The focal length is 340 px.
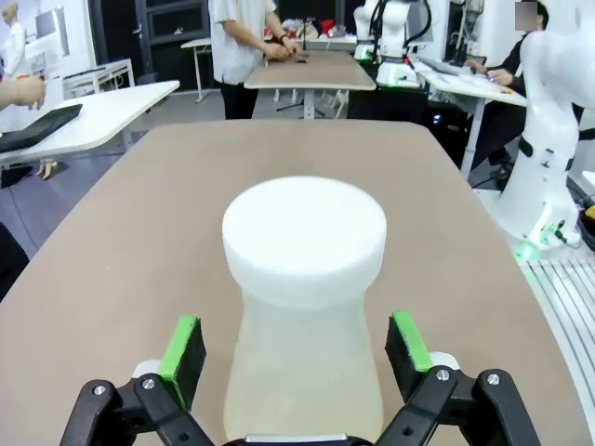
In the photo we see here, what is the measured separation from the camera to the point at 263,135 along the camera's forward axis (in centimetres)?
61.7

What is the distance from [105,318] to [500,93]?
1.869 m

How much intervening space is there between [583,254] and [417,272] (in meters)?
0.518

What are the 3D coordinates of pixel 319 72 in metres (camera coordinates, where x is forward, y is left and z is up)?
(1.640, -0.121, 0.825)

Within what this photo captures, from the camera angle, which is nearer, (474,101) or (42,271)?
(42,271)

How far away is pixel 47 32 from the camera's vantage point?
133.23 inches

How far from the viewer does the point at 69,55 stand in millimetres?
3746

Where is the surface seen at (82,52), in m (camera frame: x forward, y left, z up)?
(3.770, 3.158, 2.603)

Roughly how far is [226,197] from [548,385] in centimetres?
42.5

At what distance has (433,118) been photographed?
221.7 centimetres

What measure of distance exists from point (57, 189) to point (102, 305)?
9.066ft

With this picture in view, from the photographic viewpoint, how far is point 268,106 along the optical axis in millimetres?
3544

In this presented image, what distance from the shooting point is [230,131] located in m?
0.638

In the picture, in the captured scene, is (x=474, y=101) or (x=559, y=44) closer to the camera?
(x=559, y=44)

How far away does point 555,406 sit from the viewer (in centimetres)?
18.8

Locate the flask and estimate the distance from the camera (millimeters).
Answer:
(305,279), 93 millimeters

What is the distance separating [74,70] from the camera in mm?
3903

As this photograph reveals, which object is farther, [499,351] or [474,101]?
[474,101]
